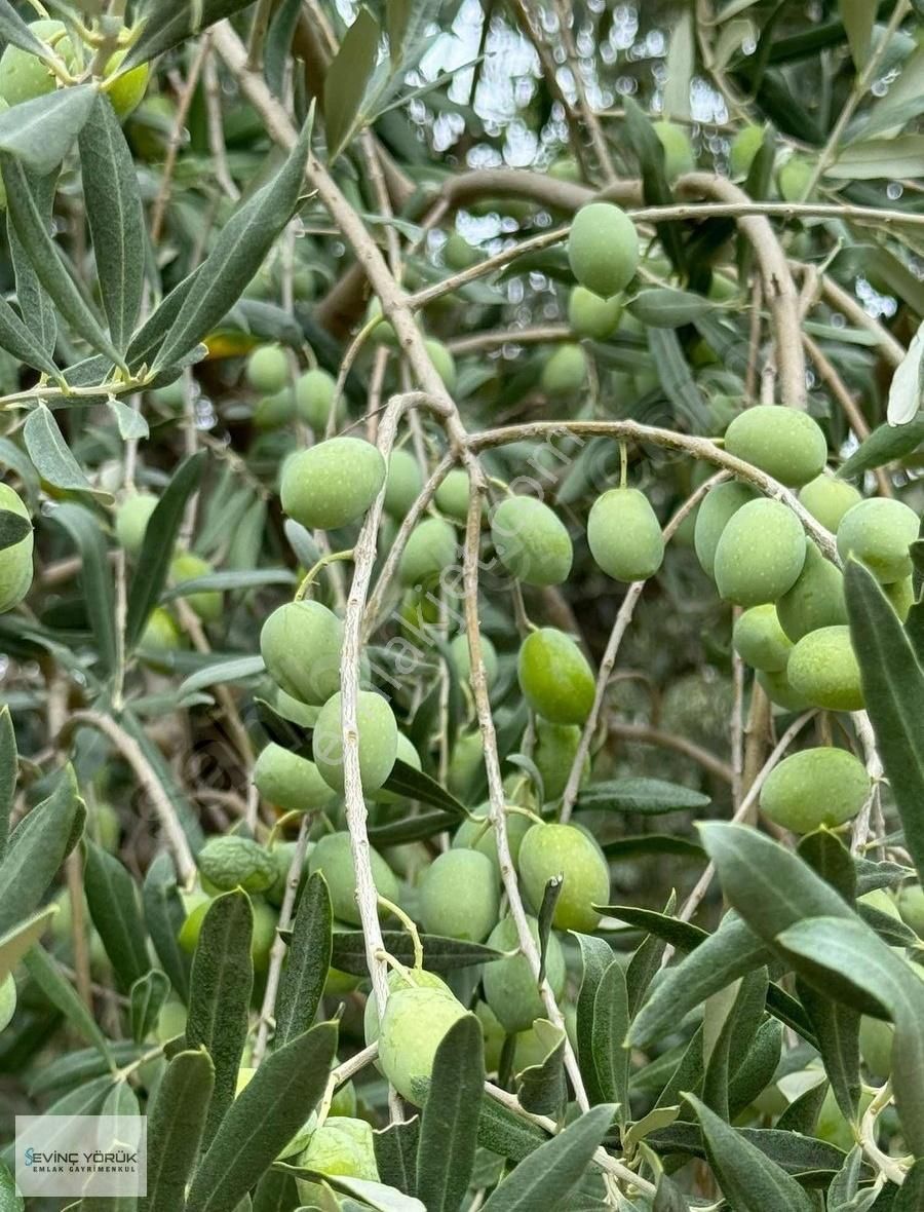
The span of the narrow green leaf seen at (113, 218) along its longest direction is six centimetres.
The estimated depth of the narrow green leaf seen at (113, 218) from the camera is forty-nine centimetres.
The Euclidean distance from the unripe olive seen at (414, 1037) to the narrow green leaf seen at (113, 218) measures twenty-one centimetres.
